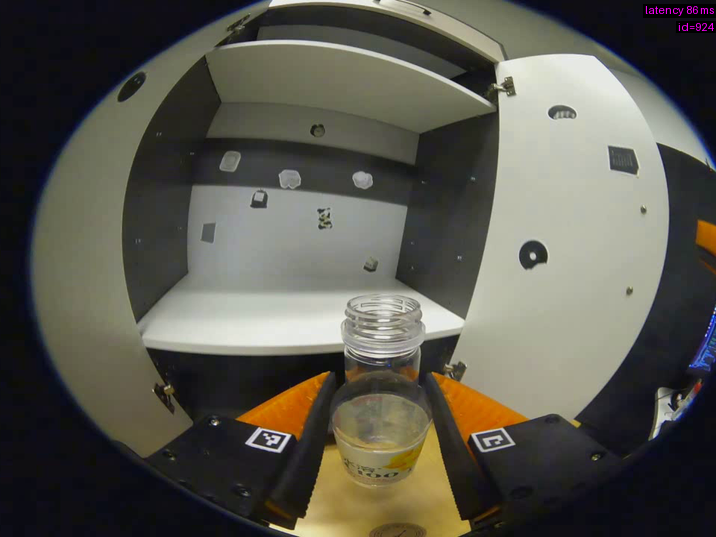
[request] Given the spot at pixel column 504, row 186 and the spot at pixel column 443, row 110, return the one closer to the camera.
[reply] spot at pixel column 504, row 186
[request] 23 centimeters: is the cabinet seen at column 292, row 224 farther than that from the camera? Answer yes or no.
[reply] yes
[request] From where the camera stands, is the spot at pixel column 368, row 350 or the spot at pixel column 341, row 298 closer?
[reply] spot at pixel column 368, row 350
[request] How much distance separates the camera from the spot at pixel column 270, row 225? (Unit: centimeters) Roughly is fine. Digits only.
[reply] 44
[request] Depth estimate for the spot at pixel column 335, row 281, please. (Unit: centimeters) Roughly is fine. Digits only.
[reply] 49
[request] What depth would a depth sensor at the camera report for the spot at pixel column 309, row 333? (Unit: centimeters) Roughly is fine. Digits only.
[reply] 27
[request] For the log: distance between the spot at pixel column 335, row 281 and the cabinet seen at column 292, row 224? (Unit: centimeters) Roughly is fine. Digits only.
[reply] 16
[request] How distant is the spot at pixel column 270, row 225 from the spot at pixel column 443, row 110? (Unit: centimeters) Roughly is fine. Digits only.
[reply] 42
